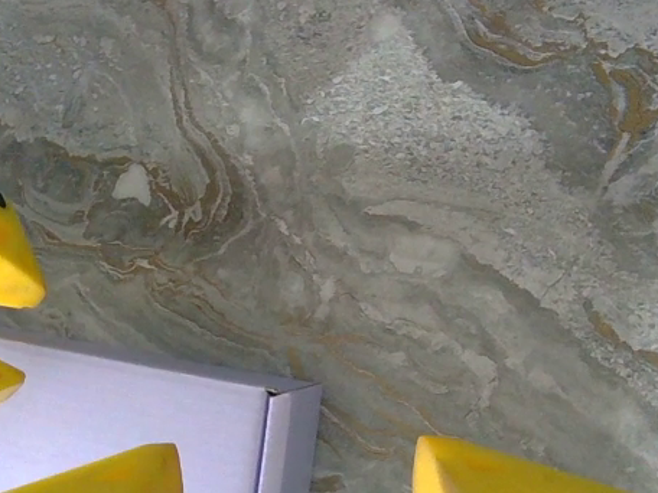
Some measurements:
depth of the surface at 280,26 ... 0.240 metres
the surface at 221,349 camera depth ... 0.224 metres
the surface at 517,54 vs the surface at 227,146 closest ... The surface at 517,54
